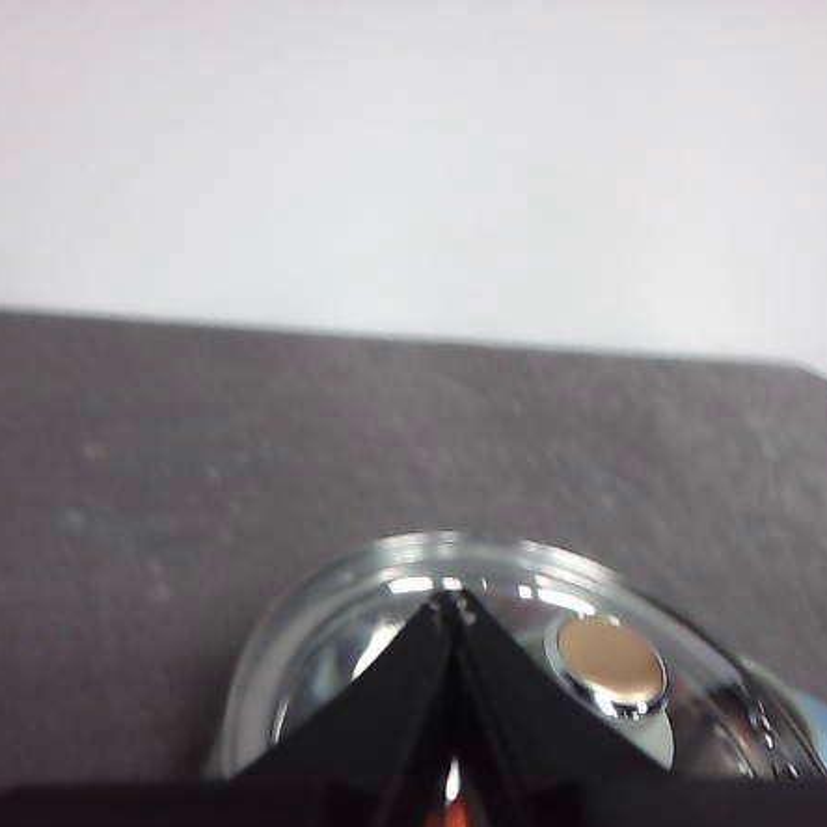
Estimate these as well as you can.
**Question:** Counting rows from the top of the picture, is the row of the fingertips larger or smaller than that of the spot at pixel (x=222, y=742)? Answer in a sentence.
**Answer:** The row number is smaller for the fingertips.

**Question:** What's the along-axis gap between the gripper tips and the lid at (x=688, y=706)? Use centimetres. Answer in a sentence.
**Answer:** Looking down the gripper's axis, the fingertips are behind the lid at (x=688, y=706) by 20.6 centimetres.

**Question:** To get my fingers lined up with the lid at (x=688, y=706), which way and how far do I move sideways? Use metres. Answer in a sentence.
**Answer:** The left/right displacement of the lid at (x=688, y=706) relative to the tool tip is 0.107 metres to the right.

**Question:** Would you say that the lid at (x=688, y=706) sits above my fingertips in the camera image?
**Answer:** No.

